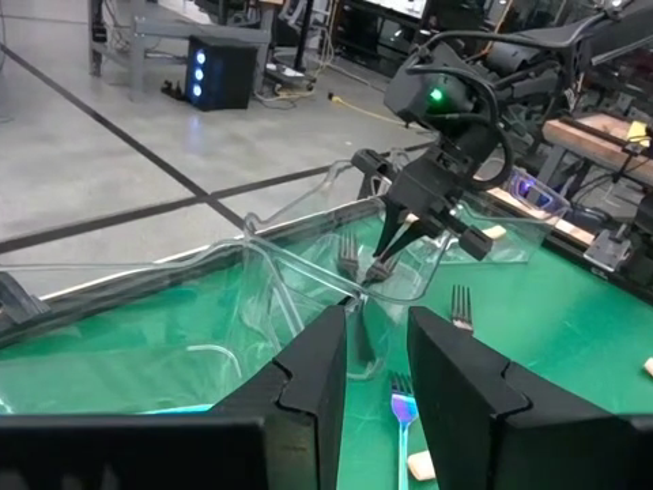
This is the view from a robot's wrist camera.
How far off is the spot at (x=444, y=121) from whoever took this picture? 43 centimeters
Can you tell me which is farther away, the spot at (x=340, y=240) or the spot at (x=18, y=251)? the spot at (x=18, y=251)
How far does the spot at (x=431, y=117) lie from the point of view of this shot? 42 centimeters
How far does the spot at (x=467, y=166) lie from the point of view of this shot? 44 centimeters
How much distance lies between the spot at (x=444, y=121) and the spot at (x=11, y=260), point to point? 168 centimeters
Please tell me the depth of the spot at (x=11, y=260) as seen from the camera. 156 centimeters
What's the range from the camera to the spot at (x=278, y=347)? 40 centimeters
dist the spot at (x=278, y=347) to the spot at (x=467, y=166)? 26 centimeters
